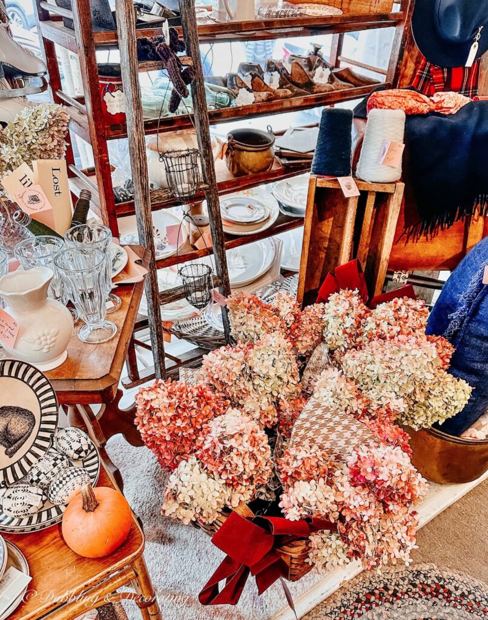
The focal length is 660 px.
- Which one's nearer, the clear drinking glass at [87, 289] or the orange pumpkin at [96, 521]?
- the orange pumpkin
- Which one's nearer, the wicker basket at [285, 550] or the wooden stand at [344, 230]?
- the wicker basket
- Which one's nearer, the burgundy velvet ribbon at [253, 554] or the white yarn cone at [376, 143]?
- the burgundy velvet ribbon
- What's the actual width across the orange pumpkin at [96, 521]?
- approx. 0.120 m
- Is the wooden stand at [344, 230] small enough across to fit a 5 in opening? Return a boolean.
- false
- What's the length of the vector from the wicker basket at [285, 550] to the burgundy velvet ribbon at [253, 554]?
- approx. 0.083 m
